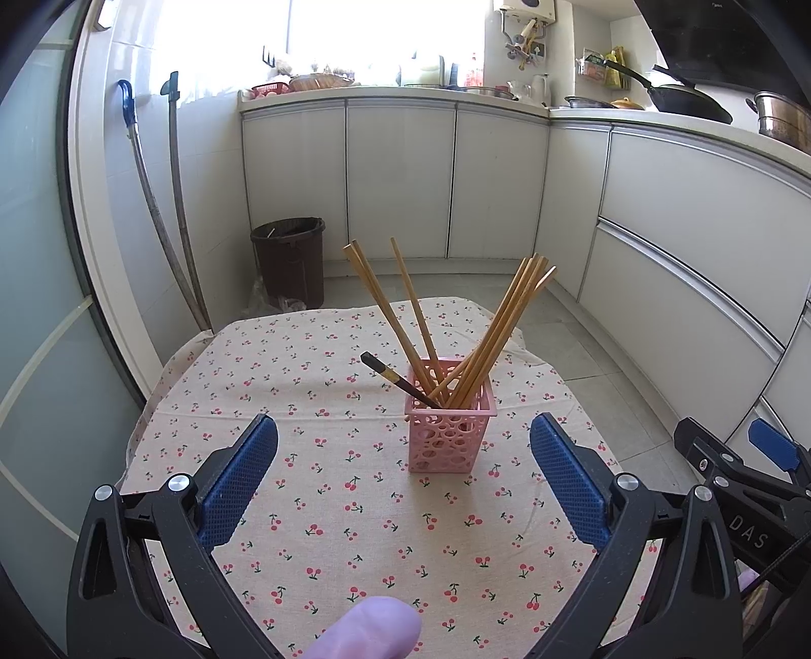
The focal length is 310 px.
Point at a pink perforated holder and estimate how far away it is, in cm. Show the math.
Pixel: (443, 438)
Opposite edges: (409, 430), (487, 424)
Span in pixels = sqrt((487 - 409)^2 + (430 - 424)^2) = 78 px
True span: about 6.9 cm
Distance from the camera = focal length * true span / span in pixels = 310 * 6.9 / 78 = 27.4 cm
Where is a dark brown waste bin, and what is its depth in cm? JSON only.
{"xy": [288, 248], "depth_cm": 89.9}
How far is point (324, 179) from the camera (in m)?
1.05
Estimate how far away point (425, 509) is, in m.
0.27
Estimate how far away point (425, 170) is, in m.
1.07
